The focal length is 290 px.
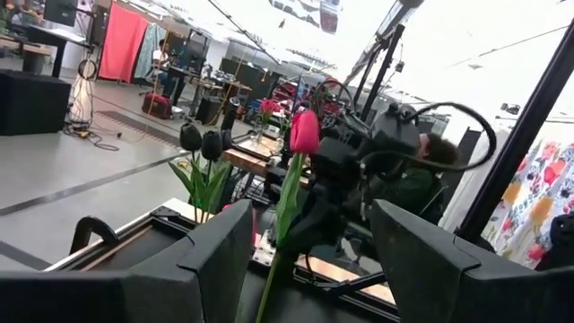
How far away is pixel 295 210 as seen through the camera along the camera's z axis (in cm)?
34.6

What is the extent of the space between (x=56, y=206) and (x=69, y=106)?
76.40 inches

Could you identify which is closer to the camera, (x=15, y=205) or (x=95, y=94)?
(x=15, y=205)

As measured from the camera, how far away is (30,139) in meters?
2.80

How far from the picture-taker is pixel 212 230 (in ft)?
0.26

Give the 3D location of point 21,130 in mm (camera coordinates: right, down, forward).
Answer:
(-2573, -321, 2763)

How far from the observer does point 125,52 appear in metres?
5.41

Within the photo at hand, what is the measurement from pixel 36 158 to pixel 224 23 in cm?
396.4

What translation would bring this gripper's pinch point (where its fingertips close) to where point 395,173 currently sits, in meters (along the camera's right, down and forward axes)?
(0.127, -0.007, 0.266)

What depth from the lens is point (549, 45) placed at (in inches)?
127.65

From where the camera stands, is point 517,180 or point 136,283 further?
point 517,180

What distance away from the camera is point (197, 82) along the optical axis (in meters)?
5.46

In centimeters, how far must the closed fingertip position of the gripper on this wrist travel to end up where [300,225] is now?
23.0

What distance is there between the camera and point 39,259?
1595mm

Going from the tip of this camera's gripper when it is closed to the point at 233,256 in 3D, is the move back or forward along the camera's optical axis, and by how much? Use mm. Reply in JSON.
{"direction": "back", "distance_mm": 30}

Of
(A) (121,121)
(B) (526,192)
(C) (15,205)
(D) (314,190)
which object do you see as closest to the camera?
(D) (314,190)

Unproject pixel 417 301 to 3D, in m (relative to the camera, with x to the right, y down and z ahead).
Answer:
(0.034, 0.037, 0.076)

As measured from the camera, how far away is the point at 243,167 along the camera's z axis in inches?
69.42

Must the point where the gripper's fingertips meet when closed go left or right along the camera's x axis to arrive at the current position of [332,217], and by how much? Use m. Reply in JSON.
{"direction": "right", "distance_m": 0.041}

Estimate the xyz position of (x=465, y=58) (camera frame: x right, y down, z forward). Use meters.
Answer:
(2.664, -1.582, 4.330)

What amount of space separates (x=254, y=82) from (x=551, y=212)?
15.136ft

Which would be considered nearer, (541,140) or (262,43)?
(541,140)

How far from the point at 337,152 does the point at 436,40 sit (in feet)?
16.28

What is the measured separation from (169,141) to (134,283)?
4.57m

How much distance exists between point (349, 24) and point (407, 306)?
17.051 ft

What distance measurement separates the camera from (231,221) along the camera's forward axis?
8.4cm

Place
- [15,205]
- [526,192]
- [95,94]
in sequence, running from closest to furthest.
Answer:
[15,205] → [526,192] → [95,94]
